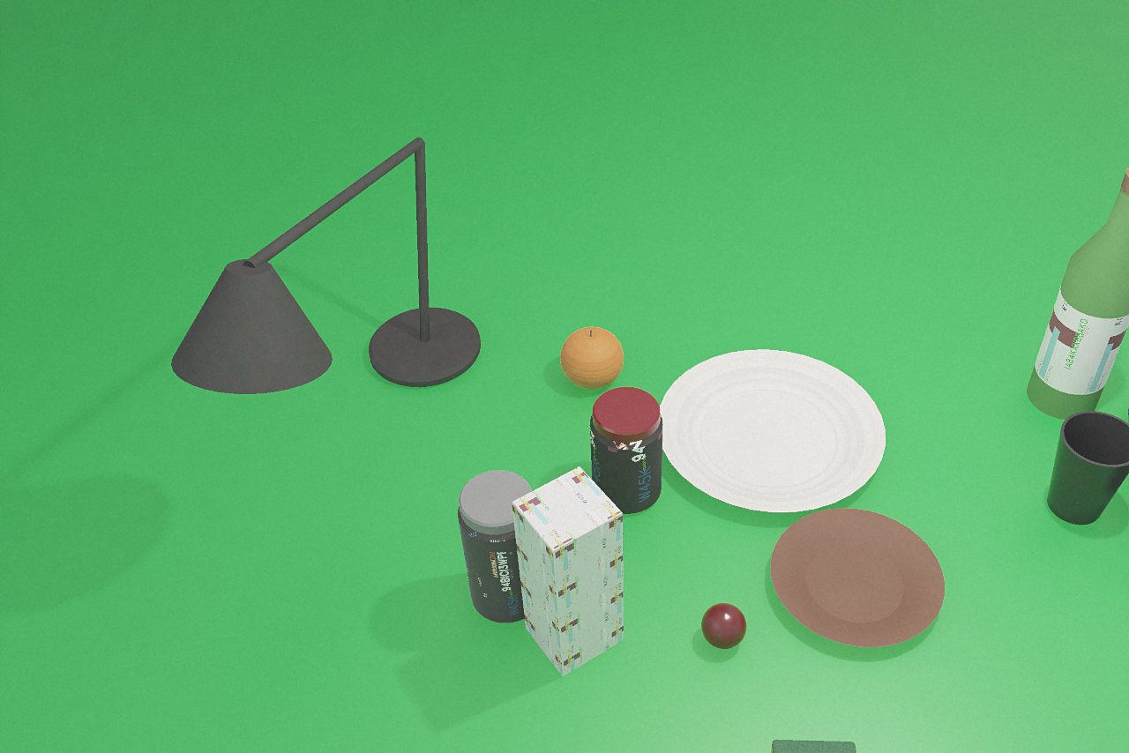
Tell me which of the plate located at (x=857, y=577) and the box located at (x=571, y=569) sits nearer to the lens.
the box

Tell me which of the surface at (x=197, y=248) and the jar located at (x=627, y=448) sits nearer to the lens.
the jar located at (x=627, y=448)

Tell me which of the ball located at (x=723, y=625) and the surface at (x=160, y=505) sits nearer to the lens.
the ball located at (x=723, y=625)

